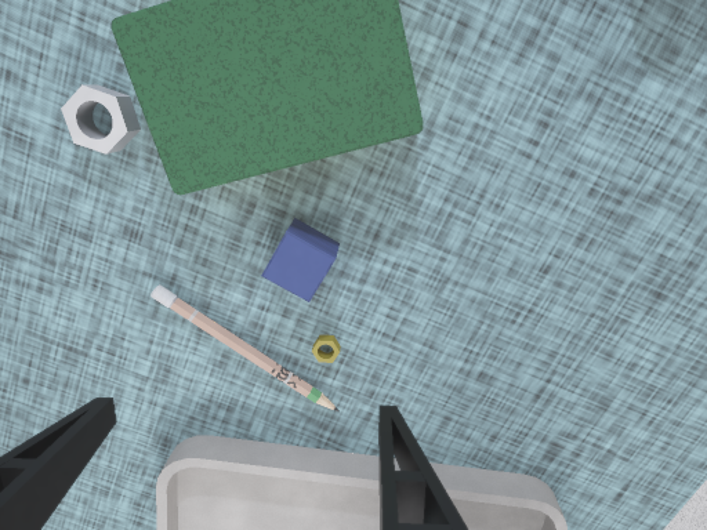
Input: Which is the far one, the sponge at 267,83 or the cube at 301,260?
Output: The cube
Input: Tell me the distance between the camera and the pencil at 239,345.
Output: Around 26.0 cm
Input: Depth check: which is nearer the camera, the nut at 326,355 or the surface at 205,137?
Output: The surface at 205,137
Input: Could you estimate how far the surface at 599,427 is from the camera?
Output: Around 27.5 cm
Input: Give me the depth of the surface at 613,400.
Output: Around 26.9 cm
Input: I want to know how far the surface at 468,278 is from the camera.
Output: Around 24.9 cm
